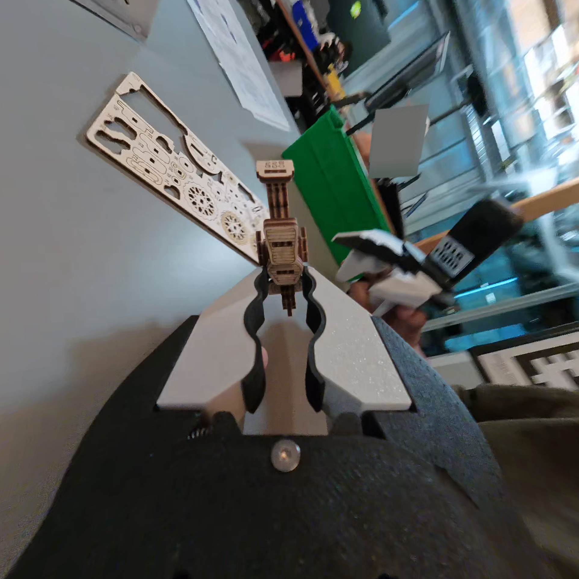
Need the closer of the spot at [239, 194] and the spot at [38, 394] to the camera.
The spot at [38, 394].
Check if the spot at [69, 401] is closer to camera than the spot at [552, 235]. Write 1 for yes and 0 for no.
1
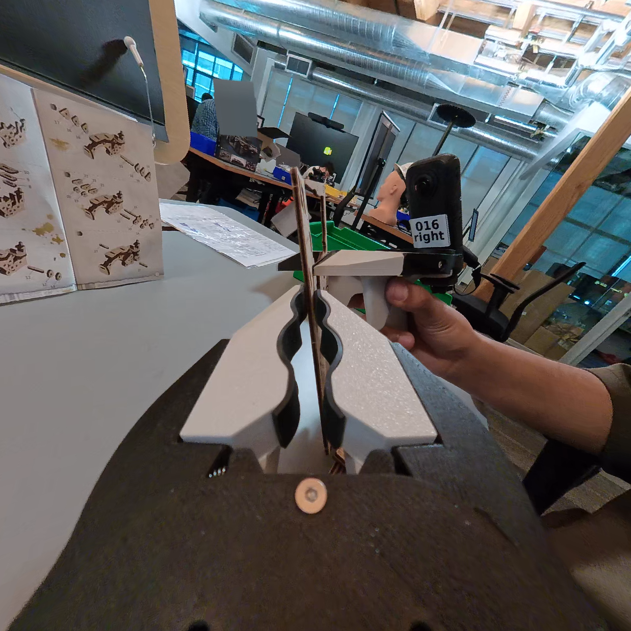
Need the closer of the spot at [159, 0] and the spot at [575, 99] to the camera.
The spot at [159, 0].
Check if the spot at [628, 381] is closer to camera than the spot at [47, 262]. Write 1 for yes and 0 for no.
0
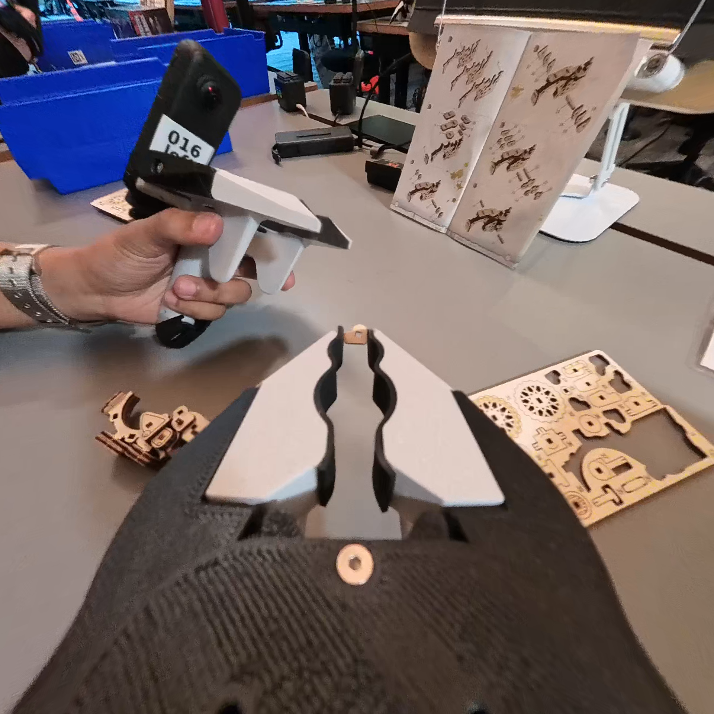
Need the closer of the spot at [645, 150] and the spot at [25, 355] to the camera.
The spot at [25, 355].
Check if the spot at [640, 219] is closer to camera than the spot at [328, 610]. Write 1 for yes and 0 for no.
0
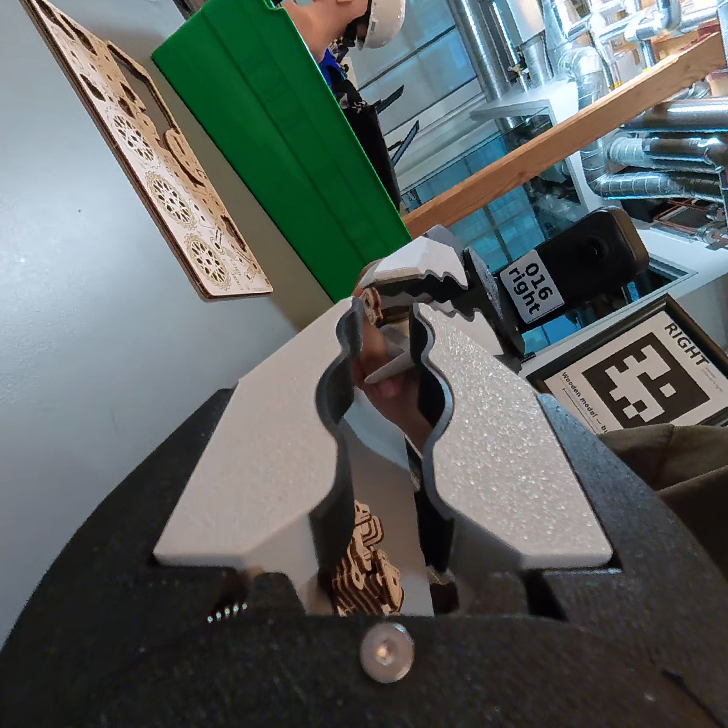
Need the closer of the spot at [253, 173] and the spot at [417, 212] to the camera.
The spot at [253, 173].
Check if the spot at [340, 601] is closer to camera than the spot at [691, 723]. Write 1 for yes and 0 for no.
0
